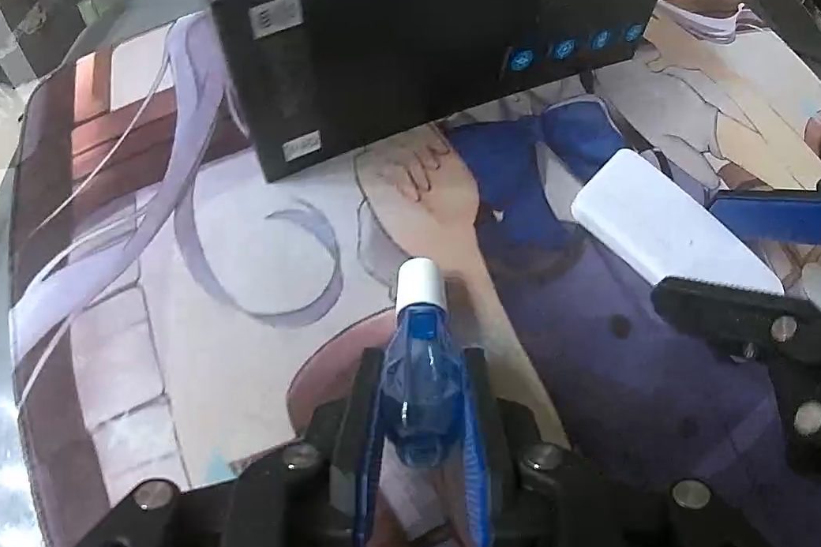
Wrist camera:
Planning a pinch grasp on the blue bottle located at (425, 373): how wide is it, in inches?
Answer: 0.7 inches
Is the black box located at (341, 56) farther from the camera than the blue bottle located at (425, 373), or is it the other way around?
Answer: The black box
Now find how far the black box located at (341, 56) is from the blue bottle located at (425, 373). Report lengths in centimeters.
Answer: 8.5 centimeters
